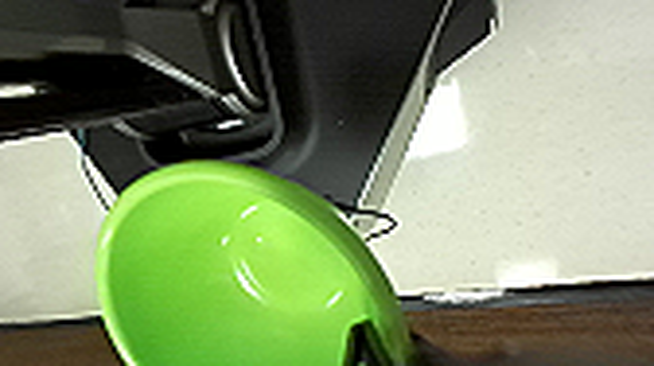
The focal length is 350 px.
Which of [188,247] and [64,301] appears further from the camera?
[64,301]

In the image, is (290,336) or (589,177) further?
(589,177)

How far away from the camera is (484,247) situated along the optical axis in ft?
2.444

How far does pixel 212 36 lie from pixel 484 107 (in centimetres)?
52.6

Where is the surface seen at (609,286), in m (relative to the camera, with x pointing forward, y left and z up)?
(0.683, -0.551, -0.201)

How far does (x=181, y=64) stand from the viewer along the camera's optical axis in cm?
30.0

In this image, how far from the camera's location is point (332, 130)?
0.400 metres

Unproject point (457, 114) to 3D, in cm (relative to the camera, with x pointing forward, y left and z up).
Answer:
(68.2, -25.5, 13.2)

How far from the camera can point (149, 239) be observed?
0.509 ft

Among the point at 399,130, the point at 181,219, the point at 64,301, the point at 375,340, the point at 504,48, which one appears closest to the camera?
the point at 375,340

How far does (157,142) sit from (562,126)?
26.76 inches

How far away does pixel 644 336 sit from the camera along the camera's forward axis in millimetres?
667

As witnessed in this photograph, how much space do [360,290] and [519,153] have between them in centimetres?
64.0

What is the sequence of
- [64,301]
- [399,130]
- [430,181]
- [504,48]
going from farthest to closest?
[64,301]
[430,181]
[504,48]
[399,130]

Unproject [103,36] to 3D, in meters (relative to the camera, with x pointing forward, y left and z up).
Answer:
(0.248, 0.158, 0.103)

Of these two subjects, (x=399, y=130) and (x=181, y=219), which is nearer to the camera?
(x=181, y=219)

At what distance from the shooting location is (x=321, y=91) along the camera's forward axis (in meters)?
0.399

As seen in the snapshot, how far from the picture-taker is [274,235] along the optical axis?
17.1cm

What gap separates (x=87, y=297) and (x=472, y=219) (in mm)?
1373

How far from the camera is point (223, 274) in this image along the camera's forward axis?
176 millimetres

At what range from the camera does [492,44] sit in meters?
0.627

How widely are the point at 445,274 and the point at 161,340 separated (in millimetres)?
733

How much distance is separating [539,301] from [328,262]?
74.6cm
